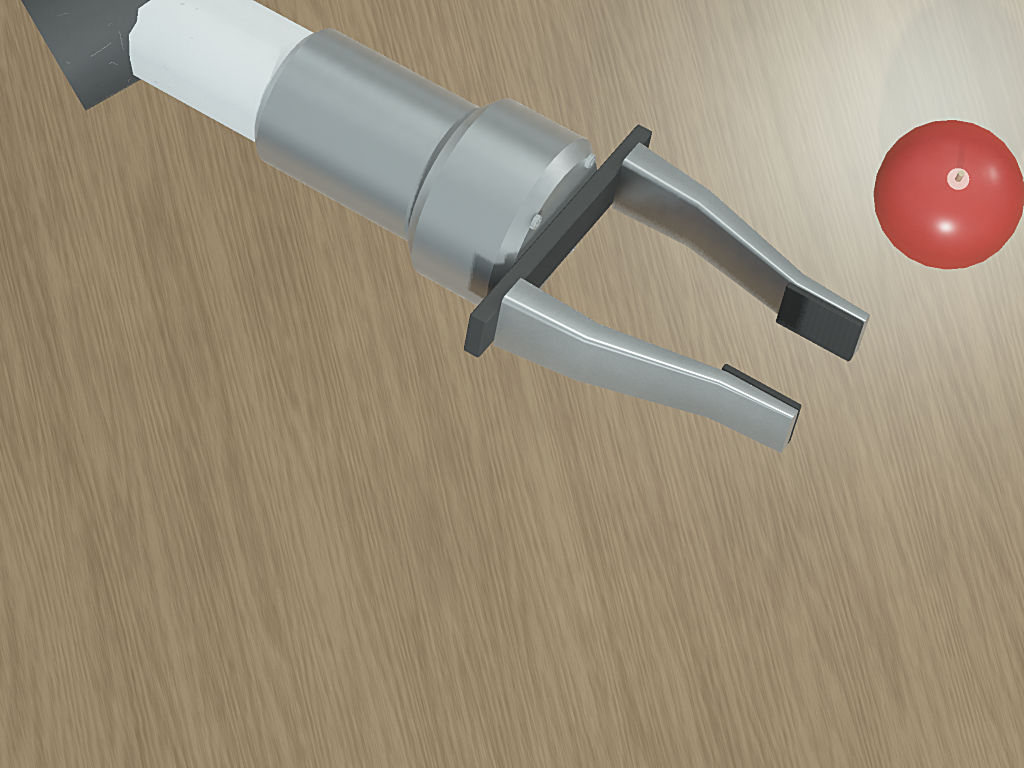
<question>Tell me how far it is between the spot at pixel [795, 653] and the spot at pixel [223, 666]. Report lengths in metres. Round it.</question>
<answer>0.2</answer>
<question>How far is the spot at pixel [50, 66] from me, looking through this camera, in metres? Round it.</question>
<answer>1.3</answer>
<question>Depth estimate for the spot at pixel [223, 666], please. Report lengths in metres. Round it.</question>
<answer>1.2</answer>
